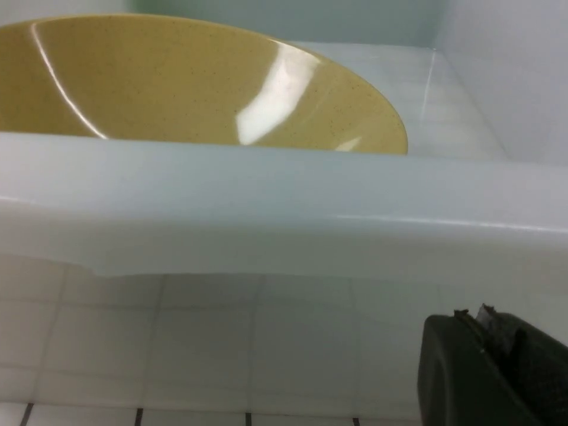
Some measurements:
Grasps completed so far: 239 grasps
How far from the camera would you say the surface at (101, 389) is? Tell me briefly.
21.8 cm.
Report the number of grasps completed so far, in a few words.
239 grasps
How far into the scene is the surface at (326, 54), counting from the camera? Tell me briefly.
57.1 cm, roughly.
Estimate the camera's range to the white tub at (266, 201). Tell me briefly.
It's roughly 11.8 cm from the lens.
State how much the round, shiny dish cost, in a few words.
Can't tell from the photo.
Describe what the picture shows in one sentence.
A shiny mustard-yellow dish sits behind a thick white rim, with pale tiles below and part of a black gripper at the lower right.
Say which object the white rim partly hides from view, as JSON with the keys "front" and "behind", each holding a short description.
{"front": "white rim", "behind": "shiny mustard-yellow dish"}
